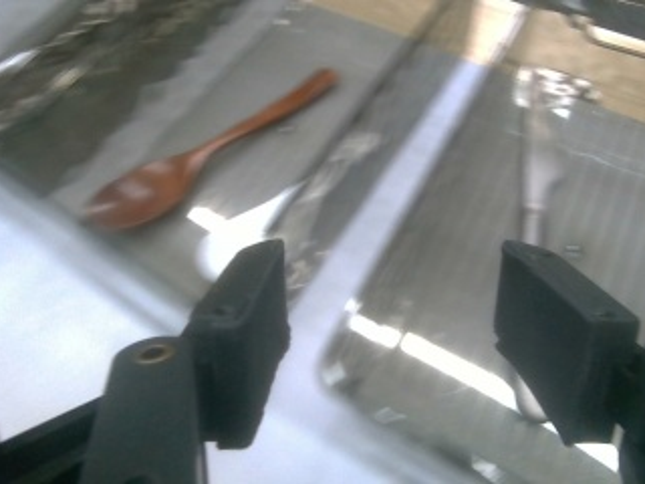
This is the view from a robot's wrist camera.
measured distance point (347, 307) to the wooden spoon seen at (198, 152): 13.6 cm
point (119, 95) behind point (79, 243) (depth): 4.9 cm
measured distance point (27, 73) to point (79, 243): 17.1 cm
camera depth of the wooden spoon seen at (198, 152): 28.1 cm
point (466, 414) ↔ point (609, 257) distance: 11.8 cm
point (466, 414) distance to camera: 20.8 cm
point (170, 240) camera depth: 27.3 cm
